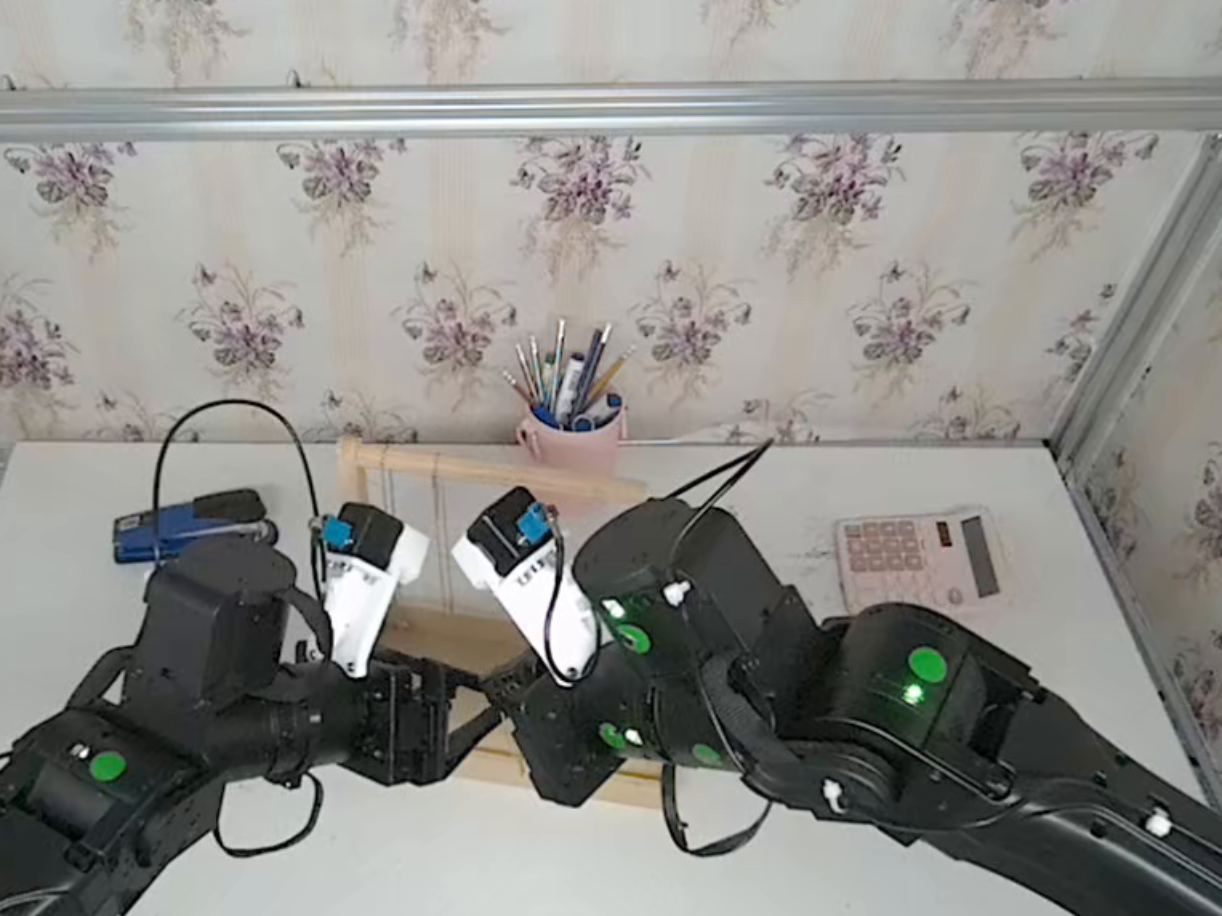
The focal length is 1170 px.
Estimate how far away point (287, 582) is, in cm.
56.2
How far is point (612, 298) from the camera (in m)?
1.142
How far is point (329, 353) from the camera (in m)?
1.182
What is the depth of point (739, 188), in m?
1.066
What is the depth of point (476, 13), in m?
0.937
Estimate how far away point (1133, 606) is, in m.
1.176
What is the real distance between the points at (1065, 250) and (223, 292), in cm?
79.8
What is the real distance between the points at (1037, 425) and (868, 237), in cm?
33.2
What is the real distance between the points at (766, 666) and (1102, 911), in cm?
15.0
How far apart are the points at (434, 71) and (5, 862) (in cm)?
73.9
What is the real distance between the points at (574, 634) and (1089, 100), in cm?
76.6
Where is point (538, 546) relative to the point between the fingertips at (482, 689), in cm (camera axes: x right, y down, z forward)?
2.7, -7.9, -10.9
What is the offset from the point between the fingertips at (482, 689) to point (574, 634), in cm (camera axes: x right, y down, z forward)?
4.1, -3.9, -13.0
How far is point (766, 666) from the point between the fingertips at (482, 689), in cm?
22.6
